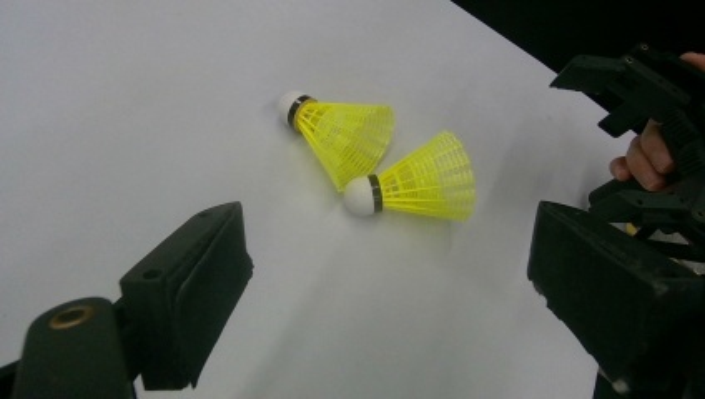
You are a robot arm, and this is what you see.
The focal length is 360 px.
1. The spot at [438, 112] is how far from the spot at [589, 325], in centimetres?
~28 centimetres.
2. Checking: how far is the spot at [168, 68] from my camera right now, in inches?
~11 inches.
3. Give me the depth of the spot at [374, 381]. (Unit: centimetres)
~21 centimetres.
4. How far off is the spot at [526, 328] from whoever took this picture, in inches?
~10 inches.
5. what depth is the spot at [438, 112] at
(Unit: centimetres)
~33 centimetres.
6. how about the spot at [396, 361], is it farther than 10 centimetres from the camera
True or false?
True.
